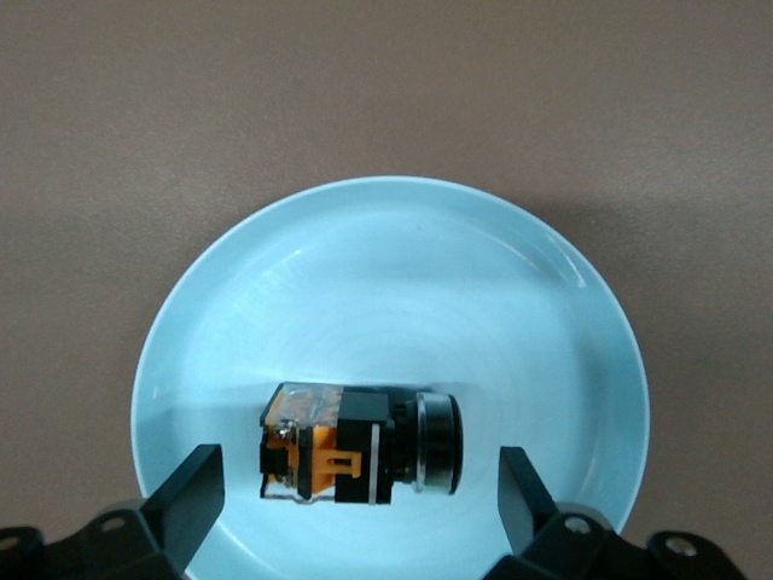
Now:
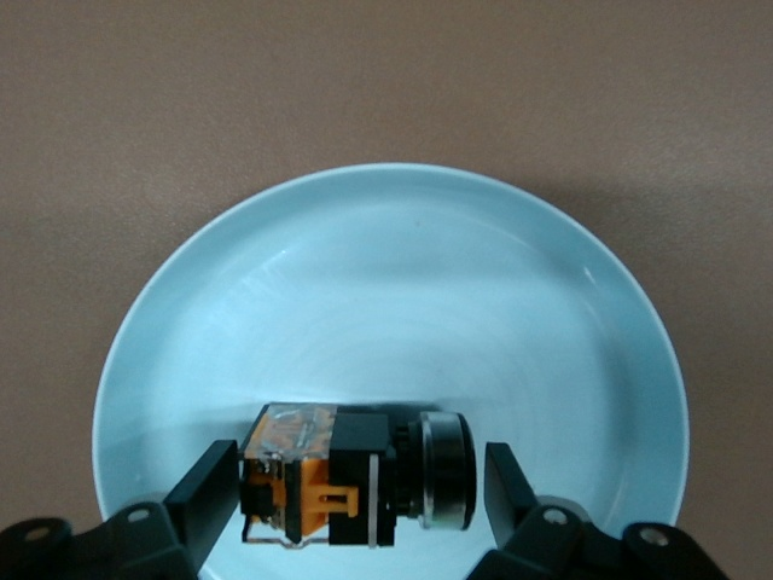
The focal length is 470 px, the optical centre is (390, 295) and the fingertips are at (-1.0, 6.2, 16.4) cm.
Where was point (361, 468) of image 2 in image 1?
[364, 436]
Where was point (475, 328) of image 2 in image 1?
[467, 322]
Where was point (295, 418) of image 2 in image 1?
[306, 395]
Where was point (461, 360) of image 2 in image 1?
[454, 350]
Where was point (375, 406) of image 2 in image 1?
[376, 387]
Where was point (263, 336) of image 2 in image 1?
[281, 323]
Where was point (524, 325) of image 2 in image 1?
[511, 322]
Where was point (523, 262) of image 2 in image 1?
[511, 266]
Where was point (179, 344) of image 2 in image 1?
[208, 328]
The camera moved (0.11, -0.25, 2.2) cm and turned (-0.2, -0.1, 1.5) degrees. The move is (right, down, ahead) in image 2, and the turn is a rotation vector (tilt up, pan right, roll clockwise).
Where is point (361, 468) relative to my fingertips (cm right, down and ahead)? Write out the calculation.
Match in image 1: (364, 436)
Lens distortion: small
With the camera's turn undone = (364, 436) rotated by (0.2, 0.1, -1.5) degrees = (369, 435)
Shift in y = 435 − 468 = -33 px
Pixels from centre = 435 − 295 = 140 px
Depth = (focal length × move down − pixels from centre × move ahead) / shift = (470 × (-0.25) − 140 × 2.2) / (-33) = (-117.5 − 308) / (-33) = -425.5 / (-33) = 12.9 cm
Right of the camera = (x − centre x) × depth / focal length = (361 − 390) × 12.9 / 470 = -0.8 cm
Down from the camera = (y − centre y) × depth / focal length = (468 − 295) × 12.9 / 470 = 4.7 cm
Offset = (right, down, depth) − fingertips = (-0.8, 4.7, 12.9) − (-1.0, 6.2, 16.4) = (0.2, -1.5, -3.5) cm
If I closed now, would that point be between the fingertips? maybe
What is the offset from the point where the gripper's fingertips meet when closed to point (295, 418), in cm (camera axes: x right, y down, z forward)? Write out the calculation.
Match in image 1: (306, 395)
Lens distortion: small
With the camera's turn undone = (306, 395) rotated by (0.2, 0.1, -1.5) degrees = (310, 395)
Shift in y = 395 − 418 = -23 px
Pixels from centre = 395 − 295 = 100 px
Depth = (focal length × move down − pixels from centre × move ahead) / shift = (470 × (-0.25) − 100 × 2.2) / (-23) = (-117.5 − 220) / (-23) = -337.5 / (-23) = 14.7 cm
Right of the camera = (x − centre x) × depth / focal length = (295 − 390) × 14.7 / 470 = -3.0 cm
Down from the camera = (y − centre y) × depth / focal length = (418 − 295) × 14.7 / 470 = 3.8 cm
Offset = (right, down, depth) − fingertips = (-3.0, 3.8, 14.7) − (-1.0, 6.2, 16.4) = (-2.0, -2.4, -1.7) cm
If I closed now, would that point be between the fingertips? no
